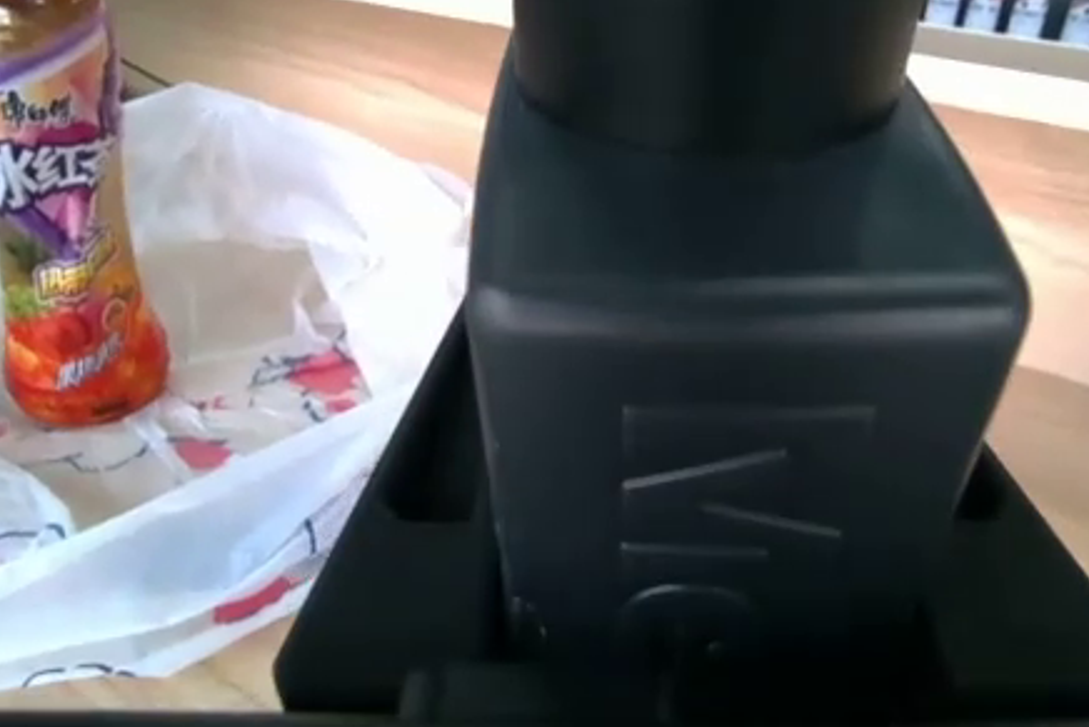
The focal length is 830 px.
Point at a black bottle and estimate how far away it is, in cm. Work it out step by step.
Pixel: (745, 303)
Edges: (473, 264), (1015, 264)
Size in pixels = 1015 - 473 = 542 px
Real size ≈ 3.6 cm
Distance = focal length * real size / size in pixels = 830 * 3.6 / 542 = 5.5 cm
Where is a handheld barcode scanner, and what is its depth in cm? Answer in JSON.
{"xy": [700, 548], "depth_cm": 6.5}
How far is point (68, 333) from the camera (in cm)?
35.8
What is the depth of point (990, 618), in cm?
7.1
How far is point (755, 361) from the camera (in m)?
0.054
